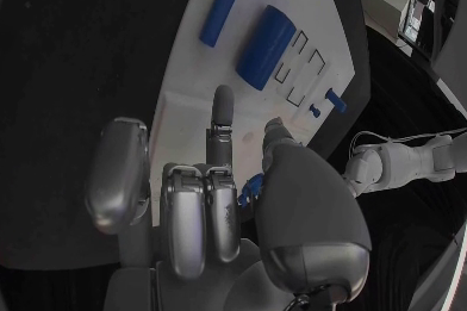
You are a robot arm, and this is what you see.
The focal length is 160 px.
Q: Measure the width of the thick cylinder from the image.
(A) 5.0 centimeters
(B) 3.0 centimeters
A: B
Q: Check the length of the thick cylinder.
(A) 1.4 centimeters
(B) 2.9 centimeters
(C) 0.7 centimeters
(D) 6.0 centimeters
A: D
